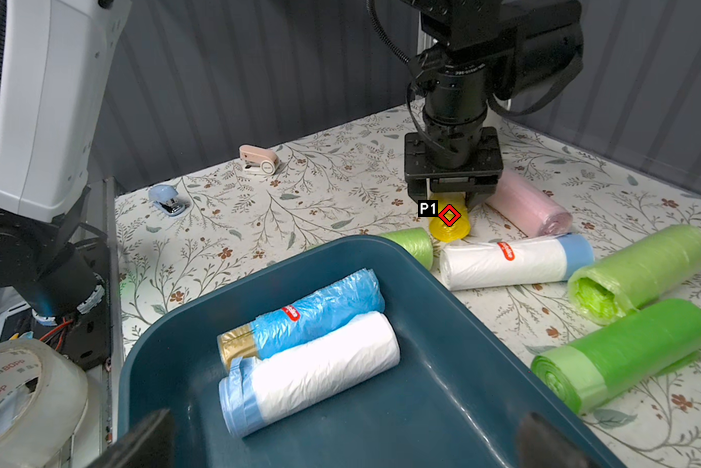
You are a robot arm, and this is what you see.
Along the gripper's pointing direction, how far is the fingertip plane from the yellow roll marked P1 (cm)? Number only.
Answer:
31.7
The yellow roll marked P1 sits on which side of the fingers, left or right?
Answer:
right
